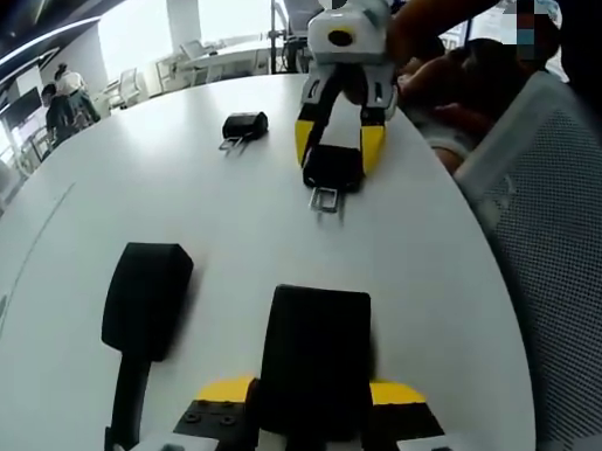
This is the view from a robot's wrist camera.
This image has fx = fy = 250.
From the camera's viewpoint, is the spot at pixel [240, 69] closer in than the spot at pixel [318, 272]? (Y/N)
N
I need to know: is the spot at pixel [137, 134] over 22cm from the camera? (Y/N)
Y
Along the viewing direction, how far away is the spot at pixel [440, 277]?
15.5cm
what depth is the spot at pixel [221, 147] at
27.8cm
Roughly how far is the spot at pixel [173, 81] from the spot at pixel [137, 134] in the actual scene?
416.7cm
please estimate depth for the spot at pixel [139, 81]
272.7cm
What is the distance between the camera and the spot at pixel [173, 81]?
327.9cm
